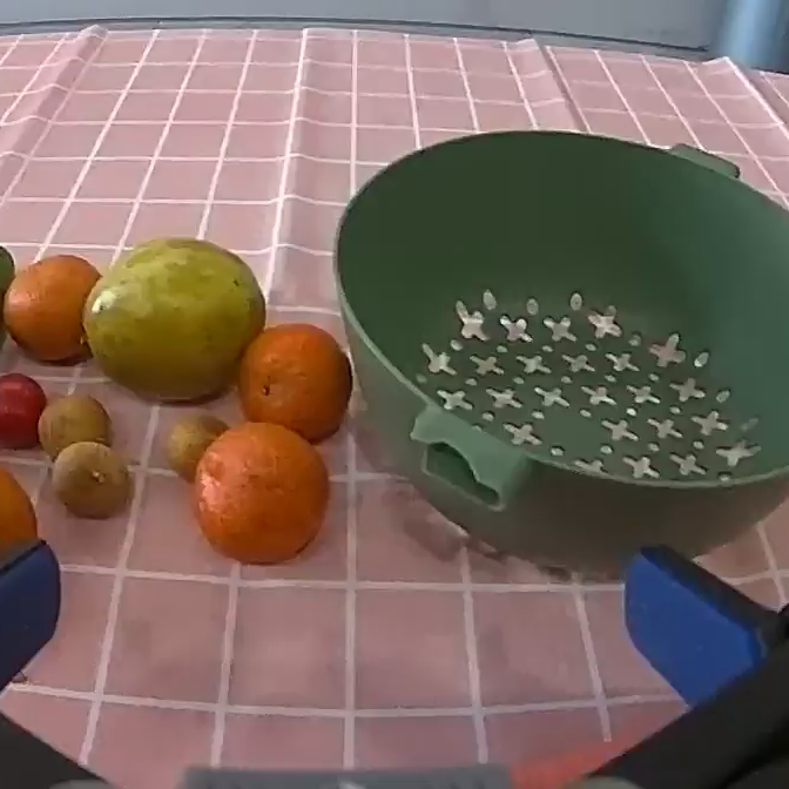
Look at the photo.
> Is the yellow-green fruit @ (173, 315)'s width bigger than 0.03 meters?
Yes
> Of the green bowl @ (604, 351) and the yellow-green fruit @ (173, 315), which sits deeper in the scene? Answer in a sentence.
From the camera's viewpoint, the farther of the green bowl @ (604, 351) and the yellow-green fruit @ (173, 315) is the green bowl.
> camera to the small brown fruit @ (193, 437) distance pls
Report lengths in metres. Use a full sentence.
The distance between the camera and the small brown fruit @ (193, 437) comes out to 0.303 meters.
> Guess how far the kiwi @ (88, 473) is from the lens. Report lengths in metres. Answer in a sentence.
The estimated depth of the kiwi @ (88, 473) from the camera is 0.289 meters.
